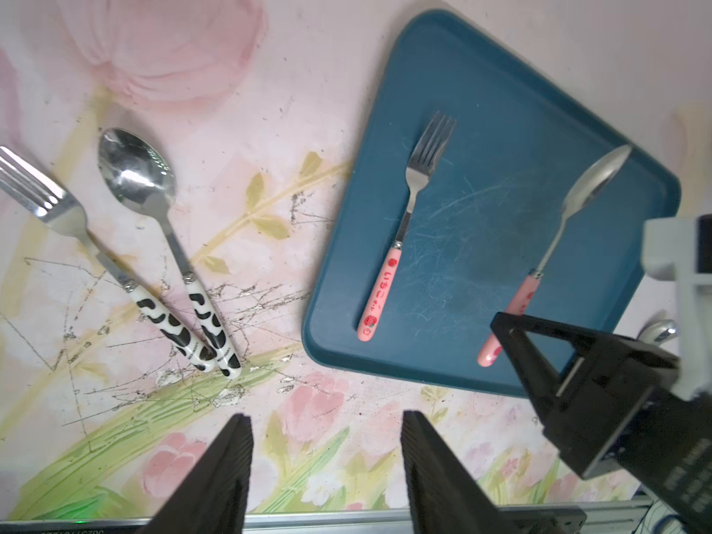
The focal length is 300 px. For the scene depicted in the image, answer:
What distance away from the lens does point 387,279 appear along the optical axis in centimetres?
25.3

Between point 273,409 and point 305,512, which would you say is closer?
point 273,409

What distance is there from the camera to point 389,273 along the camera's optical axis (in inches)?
9.93

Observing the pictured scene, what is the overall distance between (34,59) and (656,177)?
53.9 centimetres

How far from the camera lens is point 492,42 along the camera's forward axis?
9.07 inches

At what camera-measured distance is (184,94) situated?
178 mm

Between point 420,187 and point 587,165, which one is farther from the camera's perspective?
point 587,165

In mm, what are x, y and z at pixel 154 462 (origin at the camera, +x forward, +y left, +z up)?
(242, 173, -156)

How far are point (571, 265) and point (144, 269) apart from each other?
40.6 cm

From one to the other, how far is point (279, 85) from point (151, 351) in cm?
20.6

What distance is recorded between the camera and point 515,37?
24.7 cm

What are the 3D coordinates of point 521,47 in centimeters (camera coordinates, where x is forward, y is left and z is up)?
(25.1, -13.1, 16.5)

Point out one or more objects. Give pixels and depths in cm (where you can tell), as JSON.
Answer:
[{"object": "matching pink-handled spoon", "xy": [589, 189]}, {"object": "cow-patterned fork", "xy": [58, 208], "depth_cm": 16.8}, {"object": "pink strawberry-handled fork", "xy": [402, 245], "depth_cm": 25.2}]

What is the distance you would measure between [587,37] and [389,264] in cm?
24.7

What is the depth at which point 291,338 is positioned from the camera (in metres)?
0.256

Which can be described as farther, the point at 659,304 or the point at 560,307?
the point at 659,304

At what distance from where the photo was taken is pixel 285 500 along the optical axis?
1.005 feet

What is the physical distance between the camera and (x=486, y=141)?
0.263m
